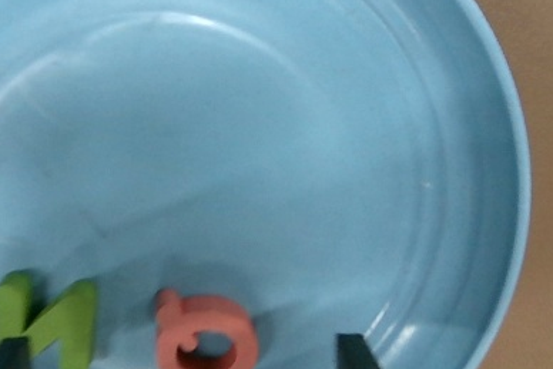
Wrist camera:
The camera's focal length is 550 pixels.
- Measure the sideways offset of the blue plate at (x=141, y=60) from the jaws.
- 0.4 inches to the left.
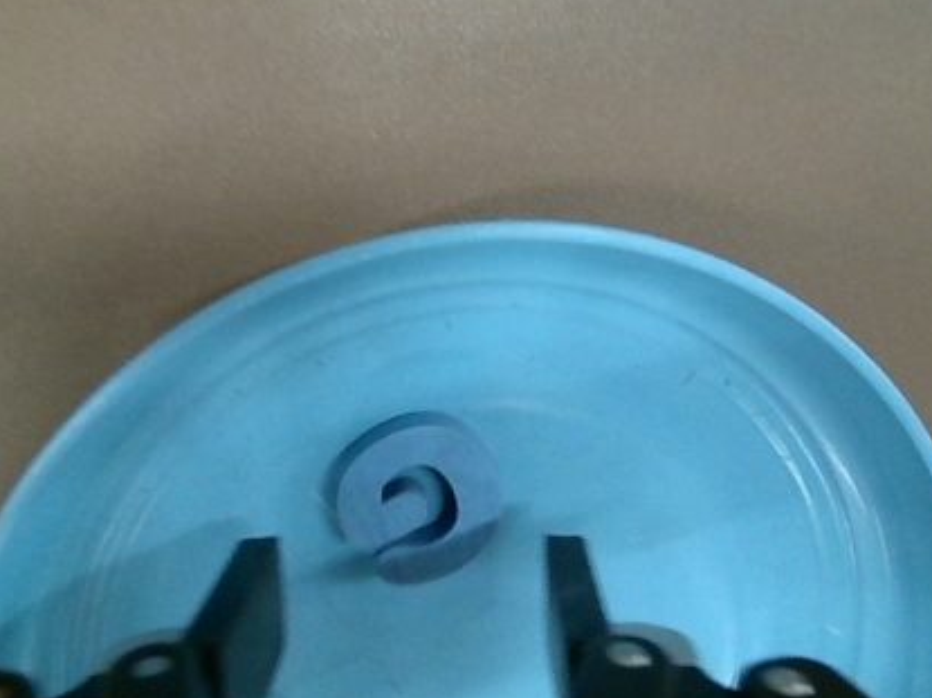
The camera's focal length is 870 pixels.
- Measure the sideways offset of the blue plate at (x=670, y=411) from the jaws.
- 2.0 inches to the right.
